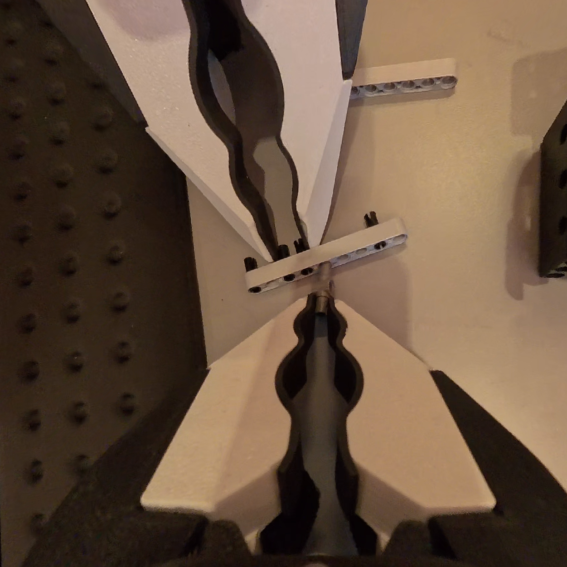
How far back from the lens is the surface at column 408, row 436? Answer in a sentence.
Answer:
The surface at column 408, row 436 is at a depth of 70 mm.
Give me the range from the camera to the surface at column 12, row 311. Answer in a sentence.
Answer:
The camera is separated from the surface at column 12, row 311 by 181 mm.
Farther one, the surface at column 173, row 334 or the surface at column 174, row 535? Answer in a sentence.
Answer:
Between the surface at column 173, row 334 and the surface at column 174, row 535, the object deeper in the scene is the surface at column 173, row 334.
